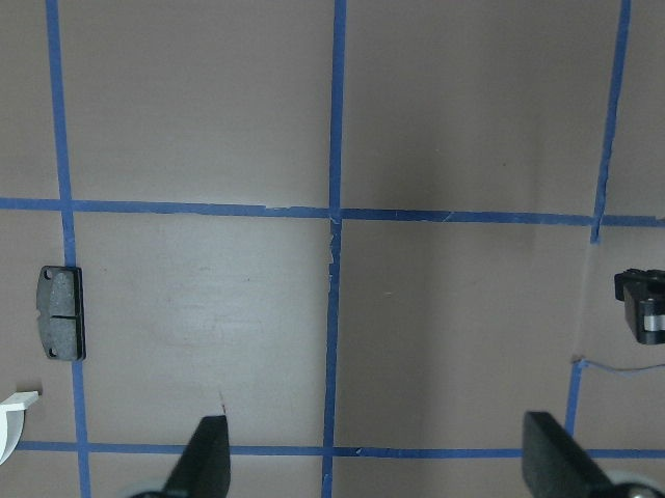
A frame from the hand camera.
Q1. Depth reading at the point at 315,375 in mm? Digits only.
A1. 467

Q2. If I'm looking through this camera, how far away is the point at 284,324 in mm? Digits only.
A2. 457

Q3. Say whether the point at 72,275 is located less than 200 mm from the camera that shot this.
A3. no

